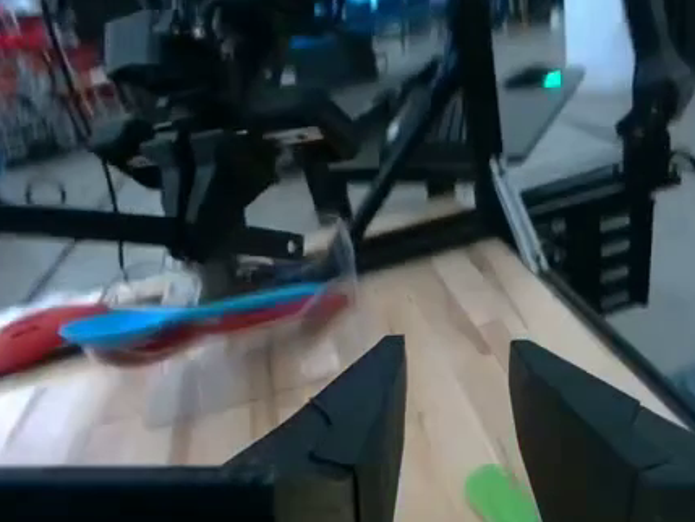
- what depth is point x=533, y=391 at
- 0.09 m
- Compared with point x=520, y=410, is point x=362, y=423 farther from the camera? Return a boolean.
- false
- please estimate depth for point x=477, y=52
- 0.55 m
